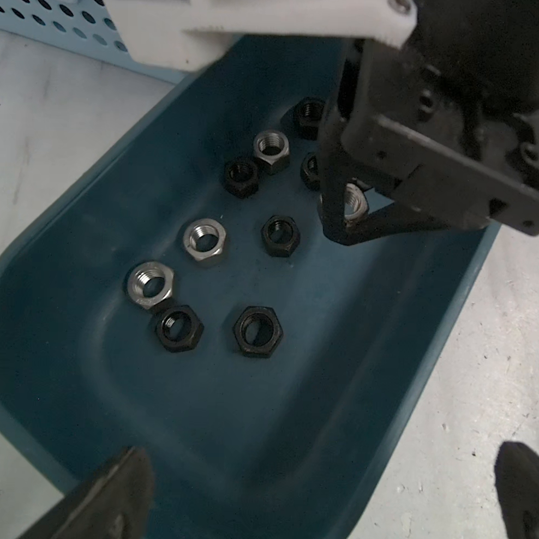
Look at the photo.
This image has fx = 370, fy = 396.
(1) how far do I still have to push forward to be even with the dark teal plastic storage box @ (37, 370)
Answer in a sentence.
Solution: Measured along the approach axis, the fingertips are short of the dark teal plastic storage box @ (37, 370) by 5.1 centimetres.
(2) Lateral offset direction of the dark teal plastic storage box @ (37, 370) relative to the TCP: left or right? Answer in a sentence.
Solution: Relative to my fingers, the dark teal plastic storage box @ (37, 370) is on my left.
